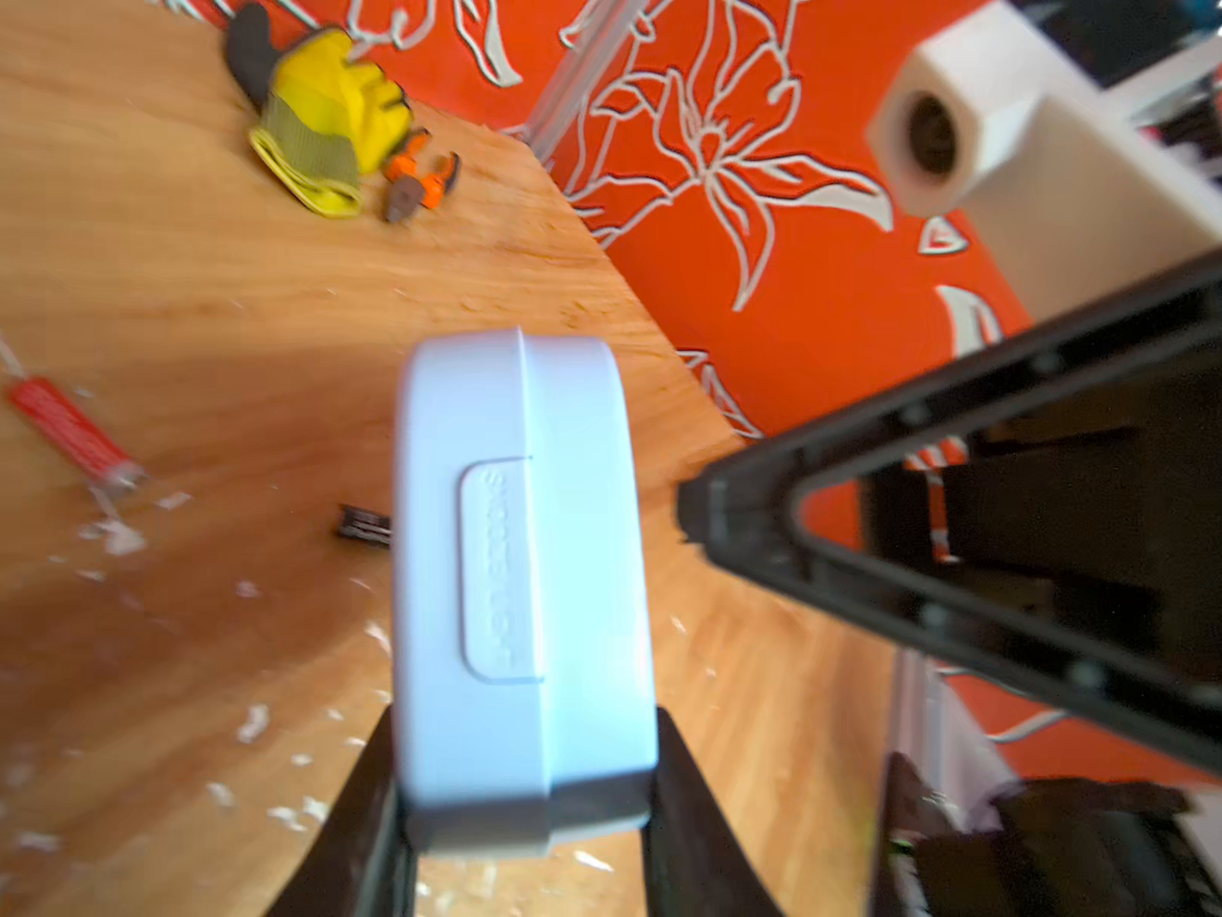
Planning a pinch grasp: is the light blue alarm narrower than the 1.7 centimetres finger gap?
Nope.
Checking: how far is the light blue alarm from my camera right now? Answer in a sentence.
The range from the camera to the light blue alarm is 7.5 centimetres.
